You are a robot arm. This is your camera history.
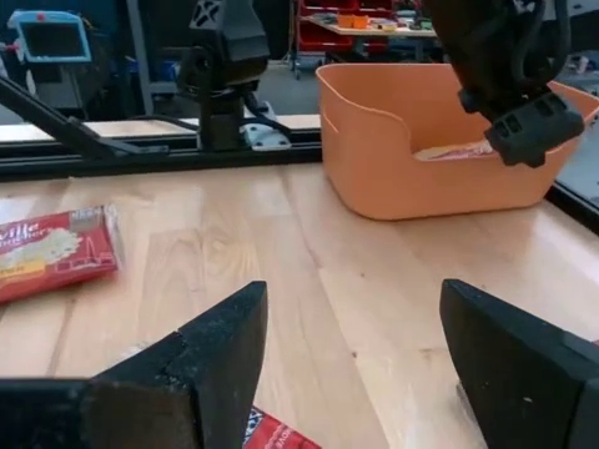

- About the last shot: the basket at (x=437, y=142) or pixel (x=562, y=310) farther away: the basket at (x=437, y=142)
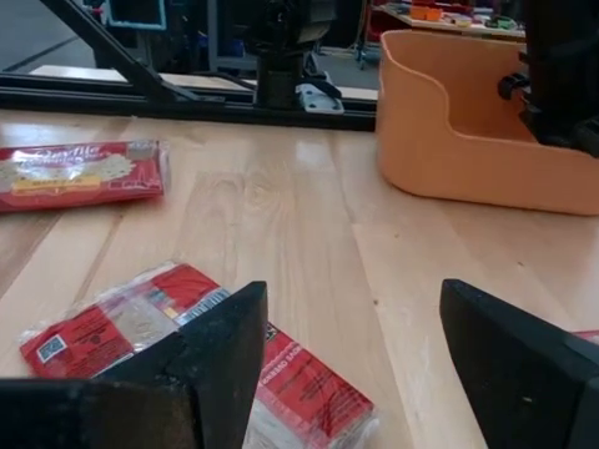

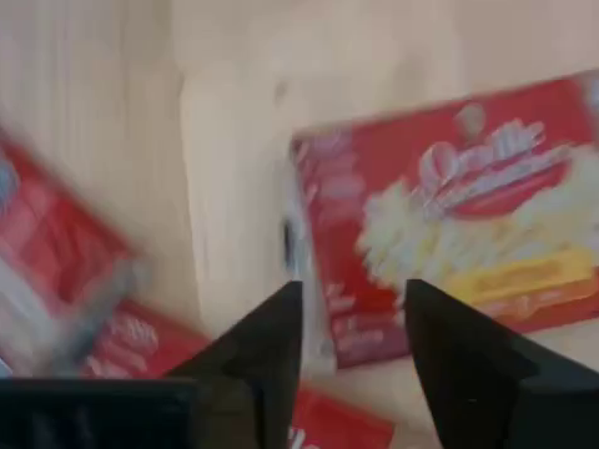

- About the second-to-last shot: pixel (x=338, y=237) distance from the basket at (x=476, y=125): 29 cm
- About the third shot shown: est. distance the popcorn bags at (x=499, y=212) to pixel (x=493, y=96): 5 cm
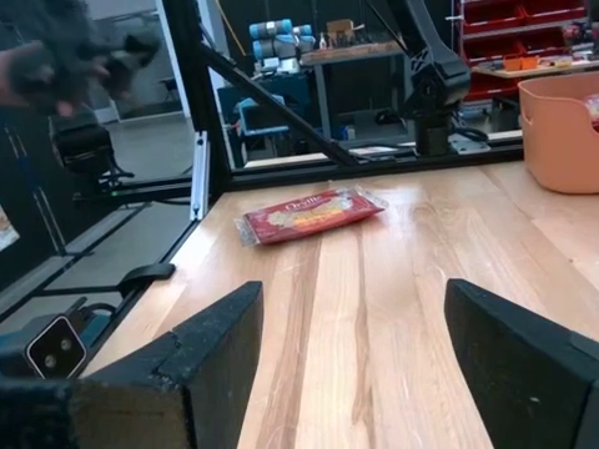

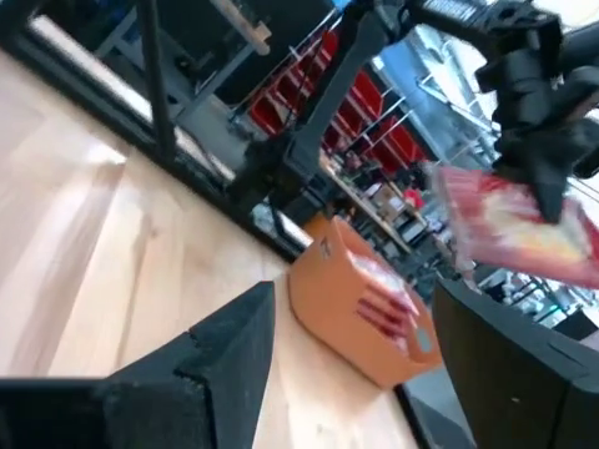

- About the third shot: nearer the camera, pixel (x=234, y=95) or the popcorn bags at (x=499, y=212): the popcorn bags at (x=499, y=212)
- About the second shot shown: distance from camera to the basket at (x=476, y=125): 50 cm
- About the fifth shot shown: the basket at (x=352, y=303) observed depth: 53 cm
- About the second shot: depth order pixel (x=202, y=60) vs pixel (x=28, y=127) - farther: pixel (x=202, y=60)
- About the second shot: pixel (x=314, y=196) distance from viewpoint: 37 cm
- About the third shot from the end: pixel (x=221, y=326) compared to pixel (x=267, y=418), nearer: pixel (x=267, y=418)
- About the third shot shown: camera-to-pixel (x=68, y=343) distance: 16 cm
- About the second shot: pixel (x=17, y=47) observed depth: 314 cm
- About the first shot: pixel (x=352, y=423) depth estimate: 23 cm
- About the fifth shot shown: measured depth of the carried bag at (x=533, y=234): 31 cm
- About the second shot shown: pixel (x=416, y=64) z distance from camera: 45 cm
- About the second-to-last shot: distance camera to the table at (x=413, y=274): 37 cm
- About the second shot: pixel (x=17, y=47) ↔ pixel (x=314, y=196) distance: 376 cm
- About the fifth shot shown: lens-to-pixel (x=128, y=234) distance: 40 cm
